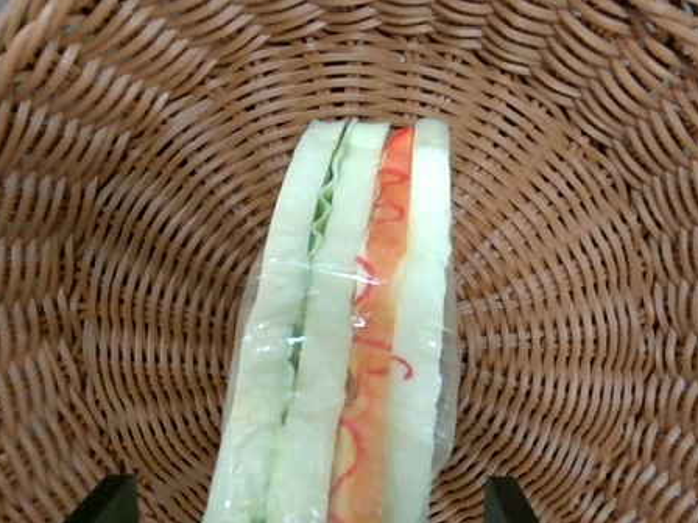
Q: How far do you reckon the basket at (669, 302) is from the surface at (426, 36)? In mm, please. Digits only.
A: 129
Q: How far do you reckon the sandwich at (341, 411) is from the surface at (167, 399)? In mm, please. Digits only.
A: 121
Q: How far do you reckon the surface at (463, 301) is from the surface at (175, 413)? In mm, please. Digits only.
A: 119
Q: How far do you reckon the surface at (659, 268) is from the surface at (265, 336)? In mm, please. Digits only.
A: 150
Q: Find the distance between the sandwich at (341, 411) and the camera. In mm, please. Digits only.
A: 136
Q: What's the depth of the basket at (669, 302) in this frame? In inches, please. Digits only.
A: 8.5
